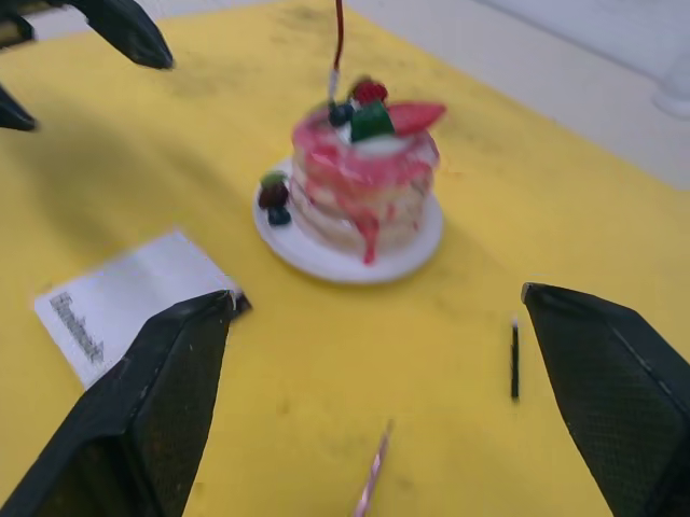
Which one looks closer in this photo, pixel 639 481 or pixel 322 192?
pixel 639 481

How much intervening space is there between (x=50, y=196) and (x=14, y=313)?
90 mm

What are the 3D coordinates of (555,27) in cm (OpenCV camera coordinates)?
(31.0, -33.5, 60.7)

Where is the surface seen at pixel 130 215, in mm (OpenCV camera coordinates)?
(-135, -25, 264)

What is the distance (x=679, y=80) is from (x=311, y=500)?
1.914 feet

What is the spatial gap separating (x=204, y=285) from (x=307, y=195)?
0.248ft

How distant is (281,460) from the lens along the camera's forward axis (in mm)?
180

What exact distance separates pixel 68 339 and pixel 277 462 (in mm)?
116

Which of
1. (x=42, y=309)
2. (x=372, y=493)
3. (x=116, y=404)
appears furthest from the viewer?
(x=42, y=309)

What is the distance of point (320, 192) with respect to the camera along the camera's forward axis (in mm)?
227

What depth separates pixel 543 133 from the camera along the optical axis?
1.288 feet

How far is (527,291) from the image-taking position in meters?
0.101

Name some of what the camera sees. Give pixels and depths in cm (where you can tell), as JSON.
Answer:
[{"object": "cake", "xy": [364, 179], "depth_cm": 21.3}, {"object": "standing candle", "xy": [337, 40]}]

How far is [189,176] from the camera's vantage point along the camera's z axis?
0.965ft

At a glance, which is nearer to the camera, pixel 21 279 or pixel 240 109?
pixel 21 279

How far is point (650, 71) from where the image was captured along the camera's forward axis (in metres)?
0.544

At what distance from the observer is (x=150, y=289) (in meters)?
0.224

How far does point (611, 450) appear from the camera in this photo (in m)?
0.071
